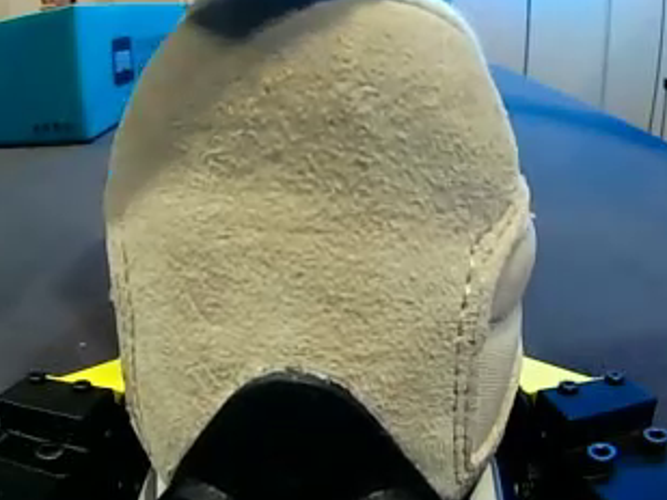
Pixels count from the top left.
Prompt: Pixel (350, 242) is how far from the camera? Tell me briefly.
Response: Estimated at 0.063 m.

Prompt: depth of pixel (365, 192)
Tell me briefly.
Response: That's 0.062 m.

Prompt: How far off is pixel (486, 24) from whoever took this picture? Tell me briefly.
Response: Estimated at 1.927 m.

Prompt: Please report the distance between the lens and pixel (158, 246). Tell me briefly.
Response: 0.067 m or so.

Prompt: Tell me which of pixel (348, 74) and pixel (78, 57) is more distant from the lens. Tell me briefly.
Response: Pixel (78, 57) is deeper.

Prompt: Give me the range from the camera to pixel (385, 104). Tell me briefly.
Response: Its depth is about 0.060 m.

